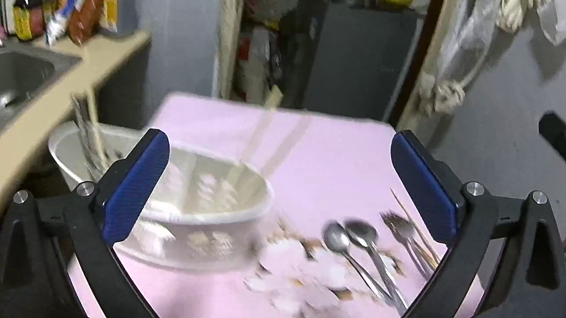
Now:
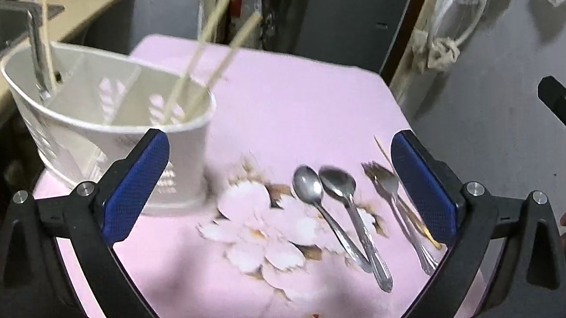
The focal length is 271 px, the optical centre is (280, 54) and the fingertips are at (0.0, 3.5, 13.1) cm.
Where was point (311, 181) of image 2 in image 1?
[339, 235]
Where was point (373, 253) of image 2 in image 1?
[395, 290]
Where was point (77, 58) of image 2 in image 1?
[127, 143]
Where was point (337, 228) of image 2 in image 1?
[363, 271]
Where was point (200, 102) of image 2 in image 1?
[255, 187]
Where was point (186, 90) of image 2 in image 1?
[241, 177]
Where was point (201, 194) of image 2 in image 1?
[246, 253]
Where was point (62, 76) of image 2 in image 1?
[110, 155]
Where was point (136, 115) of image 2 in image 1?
[190, 195]
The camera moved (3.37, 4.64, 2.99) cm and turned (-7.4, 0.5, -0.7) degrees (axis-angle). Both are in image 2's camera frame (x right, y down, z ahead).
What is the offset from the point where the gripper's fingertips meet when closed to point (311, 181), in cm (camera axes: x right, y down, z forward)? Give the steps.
Match in image 1: (339, 235)
Lens distortion: too large to triangulate
Depth ≈ 27.0 cm
Right of the camera ≈ 3.3 cm
Down from the camera ≈ 13.8 cm
From the fingertips = (right, down, depth) − fingertips = (3.3, 13.8, 27.0) − (0.0, 3.5, 13.1) = (3.3, 10.3, 13.9) cm
Between the fingers? no
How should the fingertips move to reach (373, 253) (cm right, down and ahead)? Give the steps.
Match in image 1: (395, 290)
Lens distortion: too large to triangulate
Depth ≈ 19.7 cm
Right of the camera ≈ 9.0 cm
Down from the camera ≈ 19.2 cm
From the fingertips = (right, down, depth) − fingertips = (9.0, 19.2, 19.7) − (0.0, 3.5, 13.1) = (9.0, 15.7, 6.6) cm
Between the fingers? no
